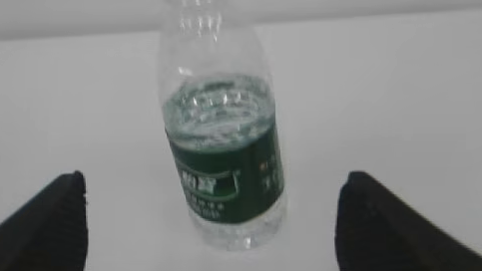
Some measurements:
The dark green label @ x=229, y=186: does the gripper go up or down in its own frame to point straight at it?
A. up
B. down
B
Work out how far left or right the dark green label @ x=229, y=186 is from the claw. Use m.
0.012 meters right
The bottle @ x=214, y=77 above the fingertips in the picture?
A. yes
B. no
A
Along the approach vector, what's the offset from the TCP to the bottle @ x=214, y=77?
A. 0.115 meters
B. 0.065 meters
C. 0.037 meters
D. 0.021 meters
A
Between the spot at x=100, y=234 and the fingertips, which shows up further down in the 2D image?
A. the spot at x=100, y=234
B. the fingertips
A
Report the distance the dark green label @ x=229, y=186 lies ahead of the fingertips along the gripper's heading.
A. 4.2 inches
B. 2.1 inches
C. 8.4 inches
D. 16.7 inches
A
